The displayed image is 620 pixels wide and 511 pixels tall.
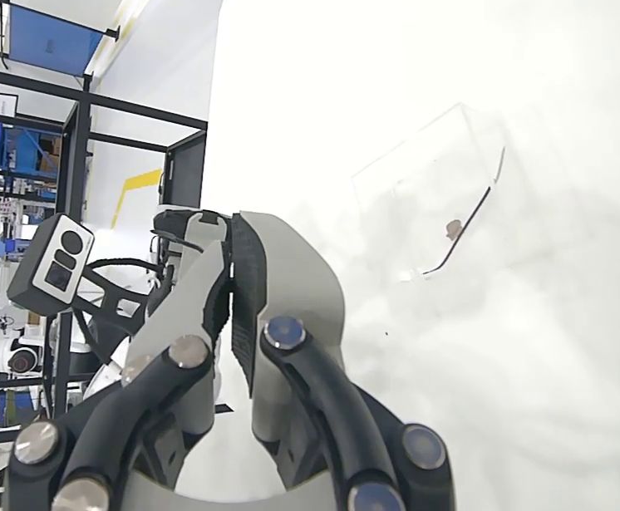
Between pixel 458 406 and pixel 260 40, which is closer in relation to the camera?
pixel 458 406

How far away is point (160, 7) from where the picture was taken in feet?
10.572

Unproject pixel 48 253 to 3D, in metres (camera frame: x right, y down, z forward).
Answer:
(-0.200, 0.005, 0.278)

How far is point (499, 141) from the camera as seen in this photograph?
10.80 inches

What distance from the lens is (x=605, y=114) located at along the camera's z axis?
0.230 metres

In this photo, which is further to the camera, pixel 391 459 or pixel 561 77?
pixel 561 77

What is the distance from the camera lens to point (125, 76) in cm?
380.2

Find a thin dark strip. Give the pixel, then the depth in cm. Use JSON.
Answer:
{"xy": [465, 226], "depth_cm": 29.0}

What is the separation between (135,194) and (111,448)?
340.0 cm

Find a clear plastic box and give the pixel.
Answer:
(430, 171)

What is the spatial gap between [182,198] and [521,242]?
1119 millimetres

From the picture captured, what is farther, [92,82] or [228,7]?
[92,82]

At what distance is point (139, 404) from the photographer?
73mm

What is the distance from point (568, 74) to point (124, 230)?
3.441 m

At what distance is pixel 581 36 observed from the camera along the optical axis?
239 millimetres

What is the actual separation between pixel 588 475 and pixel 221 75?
61.8 cm

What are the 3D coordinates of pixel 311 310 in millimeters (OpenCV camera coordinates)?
(0, 15, 97)

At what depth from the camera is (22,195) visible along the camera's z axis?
3.890m

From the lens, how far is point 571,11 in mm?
242
